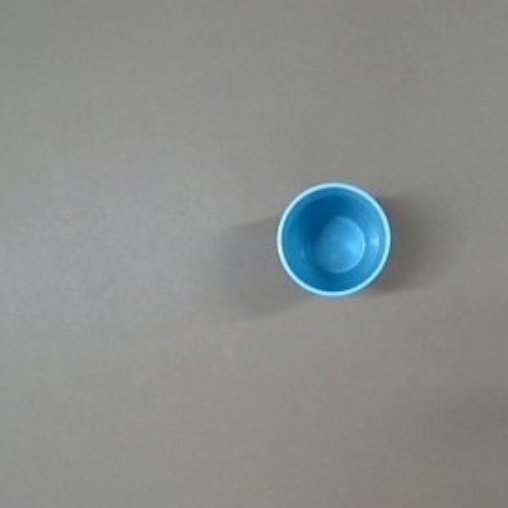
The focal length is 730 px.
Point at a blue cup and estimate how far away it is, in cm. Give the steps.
Location: (333, 230)
Edges: (277, 239), (391, 239)
Apparent size = 391 - 277 = 114 px
Physical size ~ 8.3 cm
Depth = focal length * physical size / apparent size = 730 * 8.3 / 114 = 53.1 cm
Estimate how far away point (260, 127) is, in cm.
59.1
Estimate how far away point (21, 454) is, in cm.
62.7
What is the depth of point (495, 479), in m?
0.620
